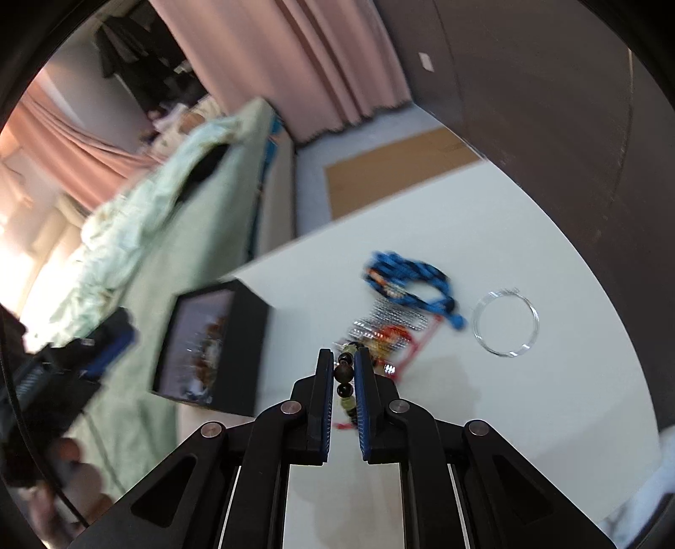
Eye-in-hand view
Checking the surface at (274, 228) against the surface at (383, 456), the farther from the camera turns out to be the surface at (274, 228).
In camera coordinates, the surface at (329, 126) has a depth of 135.3 cm.
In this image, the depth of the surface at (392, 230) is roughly 26.0 cm.
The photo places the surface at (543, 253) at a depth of 17.5 cm.
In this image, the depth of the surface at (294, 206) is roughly 114.9 cm.
